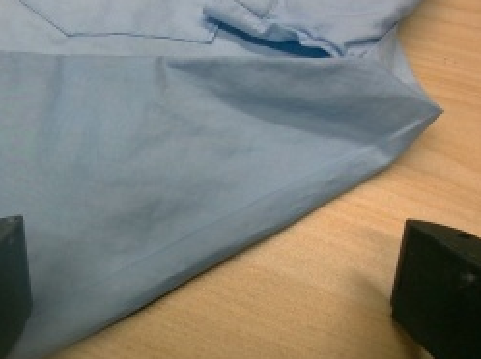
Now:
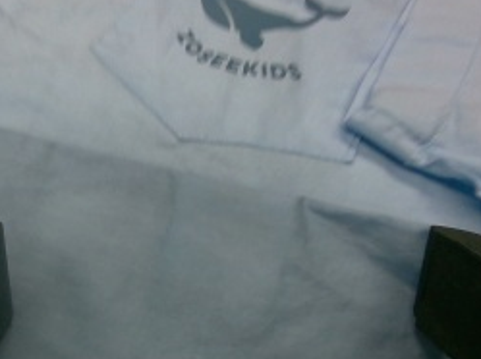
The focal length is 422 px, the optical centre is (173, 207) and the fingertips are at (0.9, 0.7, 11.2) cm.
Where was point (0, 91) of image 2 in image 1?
out of view
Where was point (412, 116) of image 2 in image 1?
out of view
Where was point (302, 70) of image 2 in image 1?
out of view
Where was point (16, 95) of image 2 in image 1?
out of view
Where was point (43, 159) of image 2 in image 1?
out of view
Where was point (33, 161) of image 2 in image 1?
out of view
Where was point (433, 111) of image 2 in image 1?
out of view
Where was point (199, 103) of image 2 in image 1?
[85, 10]
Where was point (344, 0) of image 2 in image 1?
out of view
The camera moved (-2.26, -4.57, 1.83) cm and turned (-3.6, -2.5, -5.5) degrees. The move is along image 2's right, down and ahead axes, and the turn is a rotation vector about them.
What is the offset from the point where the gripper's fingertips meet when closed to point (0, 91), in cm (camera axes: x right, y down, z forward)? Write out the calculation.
Match in image 1: out of view, so can't triangulate
Depth by eye ~ 11.6 cm
Right of the camera = (x - centre x) * depth / focal length = (0 - 173) * 11.6 / 422 = -4.8 cm
Down from the camera = (y - centre y) * depth / focal length = (91 - 207) * 11.6 / 422 = -3.2 cm
Offset = (right, down, depth) - fingertips = (-4.8, -3.2, 11.6) - (0.9, 0.7, 11.2) = (-5.7, -3.9, 0.4) cm
Between the fingers? no
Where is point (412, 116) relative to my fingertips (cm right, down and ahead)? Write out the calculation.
Match in image 1: out of view, so can't triangulate
Depth by eye ~ 11.9 cm
Right of the camera = (x - centre x) * depth / focal length = (412 - 173) * 11.9 / 422 = 6.7 cm
Down from the camera = (y - centre y) * depth / focal length = (116 - 207) * 11.9 / 422 = -2.6 cm
Offset = (right, down, depth) - fingertips = (6.7, -2.6, 11.9) - (0.9, 0.7, 11.2) = (5.8, -3.3, 0.7) cm
Between the fingers? no
